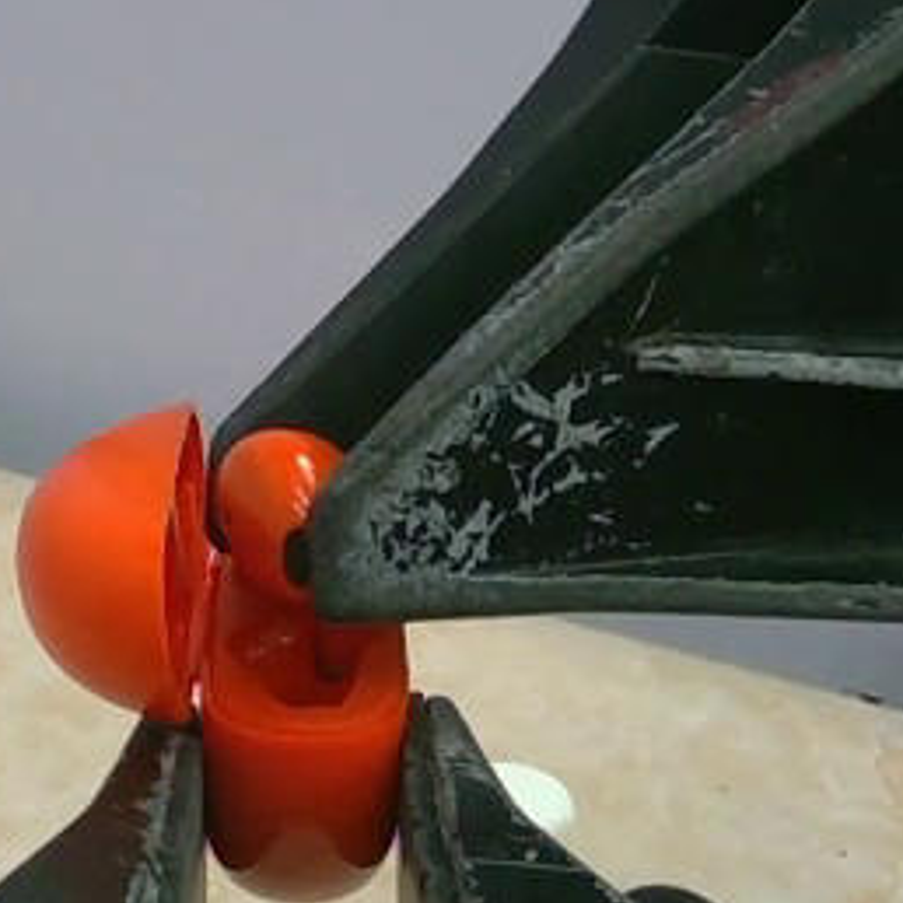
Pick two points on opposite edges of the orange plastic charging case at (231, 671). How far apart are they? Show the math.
Real span ≈ 5.1 cm
Opposite edges: (140, 417), (314, 901)
Apparent span = √((314 − 140)² + (901 − 417)²) = 514 px
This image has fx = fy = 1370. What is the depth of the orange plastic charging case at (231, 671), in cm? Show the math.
Distance = focal length × real span / apparent span = 1370 × 5.1 / 514 = 13.6 cm
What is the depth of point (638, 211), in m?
0.117
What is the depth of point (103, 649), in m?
0.126
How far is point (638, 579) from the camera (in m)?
0.128
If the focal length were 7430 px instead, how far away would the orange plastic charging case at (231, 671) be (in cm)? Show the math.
Distance = focal length × real span / apparent span = 7430 × 5.1 / 514 = 73.7 cm
